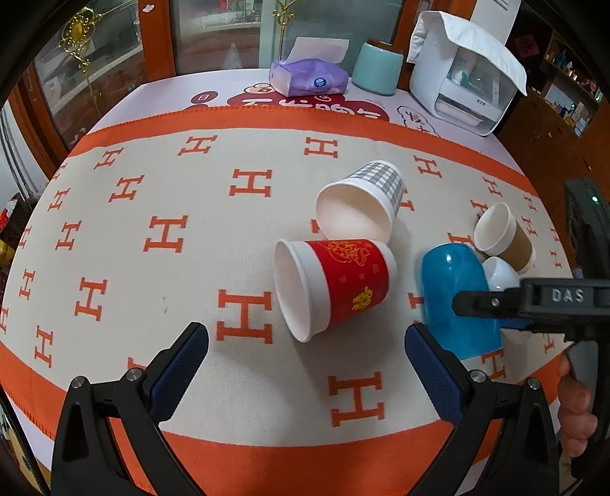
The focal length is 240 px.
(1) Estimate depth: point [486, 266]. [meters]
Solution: 0.203 m
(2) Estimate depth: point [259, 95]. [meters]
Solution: 0.373 m
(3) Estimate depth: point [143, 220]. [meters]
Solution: 0.216 m
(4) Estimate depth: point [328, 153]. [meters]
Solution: 0.296 m
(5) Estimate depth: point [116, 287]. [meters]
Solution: 0.178 m
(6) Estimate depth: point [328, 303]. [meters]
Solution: 0.138 m
